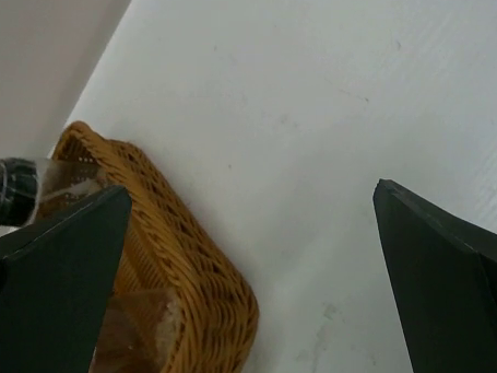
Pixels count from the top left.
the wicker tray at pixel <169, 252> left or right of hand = left
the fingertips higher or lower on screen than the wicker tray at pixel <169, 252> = higher
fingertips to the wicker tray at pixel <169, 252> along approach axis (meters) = 0.034
